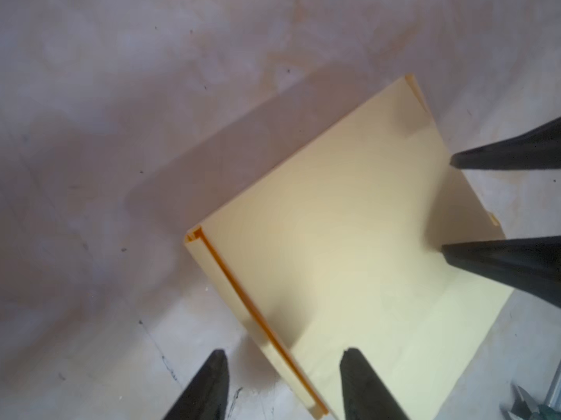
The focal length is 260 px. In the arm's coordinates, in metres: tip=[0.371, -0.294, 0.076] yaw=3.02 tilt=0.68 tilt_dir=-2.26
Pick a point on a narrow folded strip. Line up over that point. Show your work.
Narrow folded strip: pixel (234, 297)
Going straight down, the gripper lands at: (267, 346)
Error right in the image ≈ -0.013 m
Error up in the image ≈ 0.020 m
Image right, in the arm's axes = (cos(yaw), sin(yaw)) = (cos(3.02), sin(3.02)) = (-0.993, 0.121)
Image up, in the arm's axes = (-sin(yaw), cos(yaw)) = (-0.121, -0.993)
Move = error right × image right + error up × image up = -0.013 × (-0.993, 0.121) + 0.020 × (-0.121, -0.993) = (0.010, -0.021) m
Target = tip + move = (0.371, -0.294) + (0.010, -0.021) = (0.381, -0.315) m
Distance to move = √(0.010² + (-0.021)²) = 0.023 m
Lined up before moving (within 0.02 m)? 0.023 ≥ 0.02, so no
